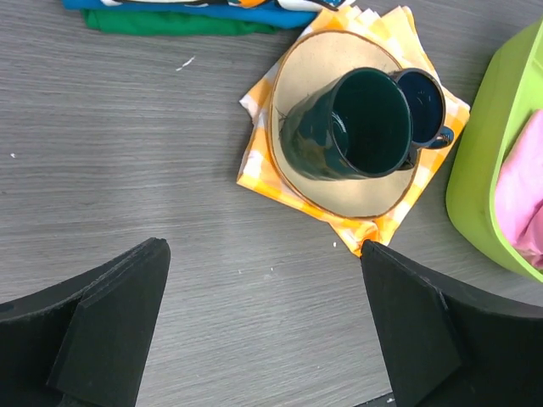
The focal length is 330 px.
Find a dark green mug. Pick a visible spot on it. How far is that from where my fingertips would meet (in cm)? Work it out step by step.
Where the fingertips would meet: pixel (264, 246), depth: about 14.9 cm
Dark green mug: pixel (349, 131), depth: about 34.5 cm
Forward = object depth - fingertip depth = 34.5 - 14.9 = 19.6 cm
Right of the fingertips: about 8.4 cm
Down from the fingertips: about -9.5 cm
Total distance = sqrt(forward^2 + right^2 + down^2) = sqrt(19.6^2 + 8.4^2 + (-9.5)^2) = 23.3 cm
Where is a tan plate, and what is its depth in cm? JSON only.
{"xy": [323, 55], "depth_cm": 34.1}
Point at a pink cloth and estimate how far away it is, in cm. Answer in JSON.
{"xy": [519, 188], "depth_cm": 48.3}
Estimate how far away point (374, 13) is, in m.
0.39
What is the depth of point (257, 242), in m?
0.33
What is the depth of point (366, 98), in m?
0.30
